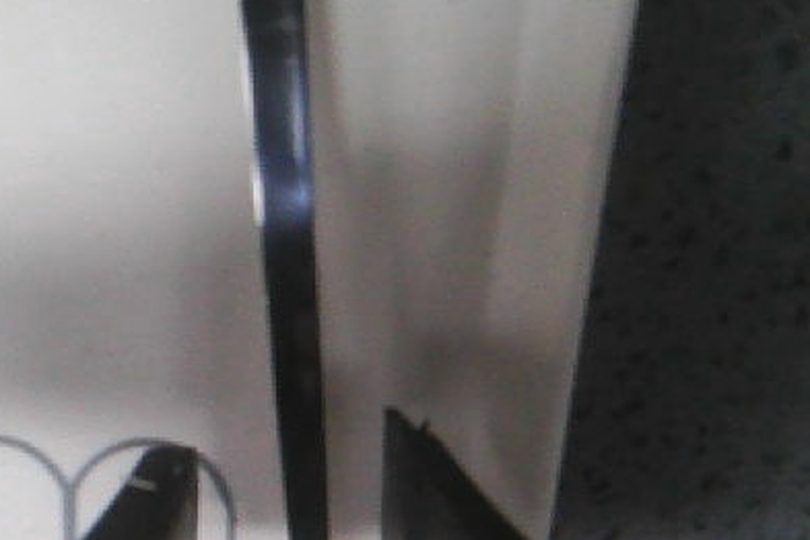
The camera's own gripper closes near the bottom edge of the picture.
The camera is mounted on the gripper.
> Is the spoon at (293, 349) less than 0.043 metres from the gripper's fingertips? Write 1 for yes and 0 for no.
1
